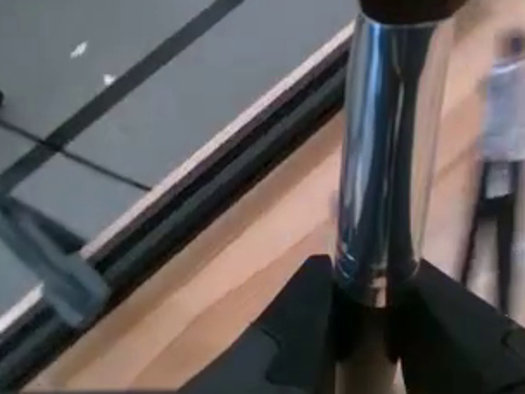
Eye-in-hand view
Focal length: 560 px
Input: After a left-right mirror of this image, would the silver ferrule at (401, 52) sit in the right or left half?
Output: Left.
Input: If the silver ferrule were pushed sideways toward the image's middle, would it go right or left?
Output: Left.
